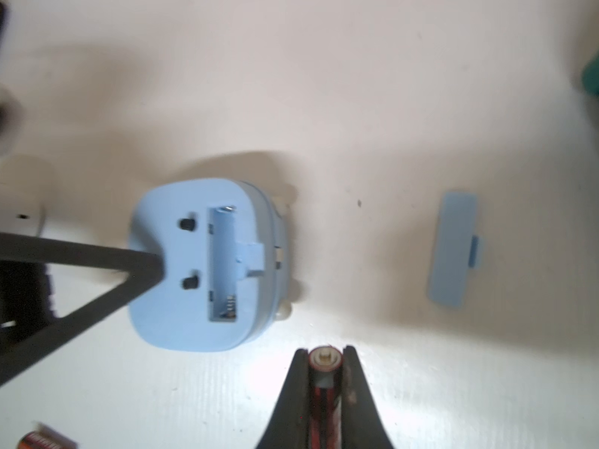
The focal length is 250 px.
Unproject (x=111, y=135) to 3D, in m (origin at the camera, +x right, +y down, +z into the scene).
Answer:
(-0.156, -0.070, 0.224)

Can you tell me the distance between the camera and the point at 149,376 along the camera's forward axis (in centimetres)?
19.0

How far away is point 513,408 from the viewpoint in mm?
119

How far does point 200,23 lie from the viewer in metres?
0.203

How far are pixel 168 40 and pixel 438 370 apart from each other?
0.292 metres

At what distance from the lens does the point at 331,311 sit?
0.152m

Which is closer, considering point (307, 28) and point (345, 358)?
point (345, 358)

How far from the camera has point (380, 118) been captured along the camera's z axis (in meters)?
0.150

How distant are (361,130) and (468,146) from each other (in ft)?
0.199

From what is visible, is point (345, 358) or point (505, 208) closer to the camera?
point (345, 358)

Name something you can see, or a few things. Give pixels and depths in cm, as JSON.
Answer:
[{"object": "battery", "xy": [324, 377], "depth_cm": 8.4}]

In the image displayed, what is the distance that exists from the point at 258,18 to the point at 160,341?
21.2cm

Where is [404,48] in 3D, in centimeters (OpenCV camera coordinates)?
(6.6, -10.2, 14.9)

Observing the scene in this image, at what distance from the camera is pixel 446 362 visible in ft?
0.428

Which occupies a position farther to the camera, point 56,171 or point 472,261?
point 56,171

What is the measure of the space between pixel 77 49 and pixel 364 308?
1.093 feet

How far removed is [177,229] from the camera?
148 mm

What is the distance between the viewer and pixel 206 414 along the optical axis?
0.571ft
